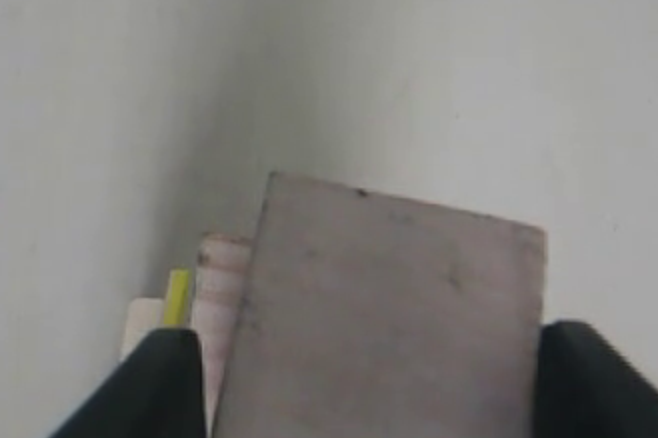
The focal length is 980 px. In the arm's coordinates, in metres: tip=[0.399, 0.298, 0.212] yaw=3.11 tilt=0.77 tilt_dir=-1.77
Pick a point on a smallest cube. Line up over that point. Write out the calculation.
Smallest cube: at (381, 325)
Spot straight below the gripper: (369, 401)
Gap right in the picture ≈ 0.000 m
Gap up in the picture ≈ 0.009 m
Picture right, in the arm's axes = (cos(yaw), sin(yaw)) = (cos(3.11), sin(3.11)) = (-1.000, 0.032)
Picture up, in the arm's axes = (-sin(yaw), cos(yaw)) = (-0.032, -1.000)
Move = gap right × picture right + gap up × picture up = 0.000 × (-1.000, 0.032) + 0.009 × (-0.032, -1.000) = (0.000, -0.009) m
Goal = tip + move = (0.399, 0.298) + (0.000, -0.009) = (0.399, 0.289) m
Length of the move = √(0.000² + (-0.009)²) = 0.009 m
Lined up already (within 0.02 m)? 0.009 < 0.02, so yes
